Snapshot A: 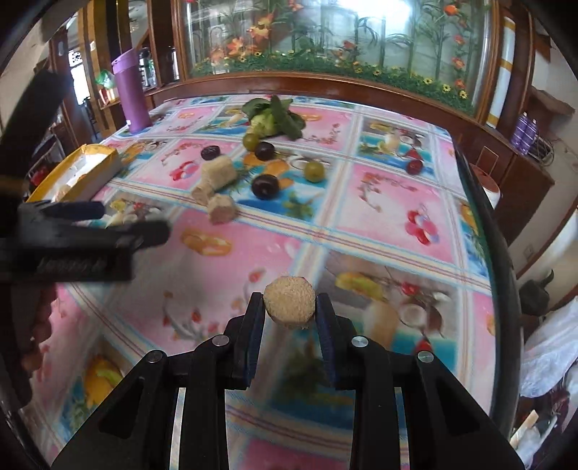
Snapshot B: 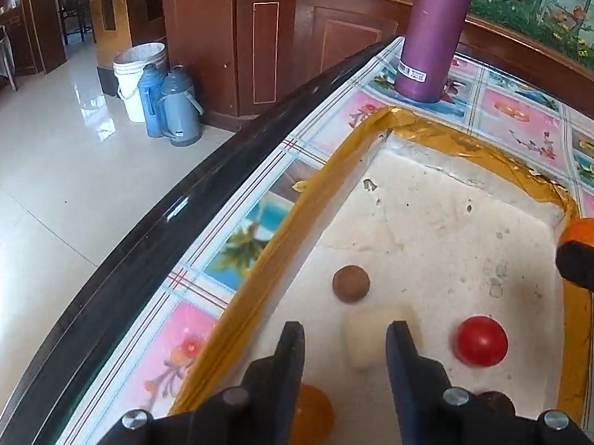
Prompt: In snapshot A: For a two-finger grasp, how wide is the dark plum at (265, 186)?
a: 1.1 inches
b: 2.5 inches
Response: a

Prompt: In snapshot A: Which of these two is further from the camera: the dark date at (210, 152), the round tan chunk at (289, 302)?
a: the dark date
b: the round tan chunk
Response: a

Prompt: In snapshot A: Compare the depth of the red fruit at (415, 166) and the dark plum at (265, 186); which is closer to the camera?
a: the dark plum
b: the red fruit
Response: a

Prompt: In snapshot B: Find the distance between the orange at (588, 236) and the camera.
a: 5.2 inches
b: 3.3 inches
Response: a

